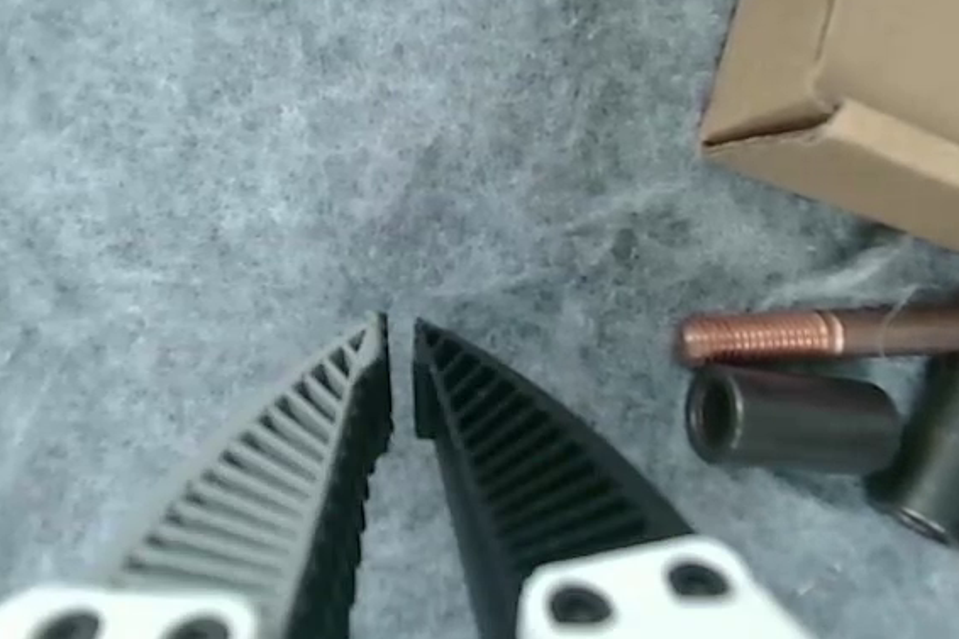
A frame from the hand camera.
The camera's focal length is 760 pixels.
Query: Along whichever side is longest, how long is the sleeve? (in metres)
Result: 0.037
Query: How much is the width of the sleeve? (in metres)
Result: 0.017
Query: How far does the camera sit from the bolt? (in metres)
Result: 0.143
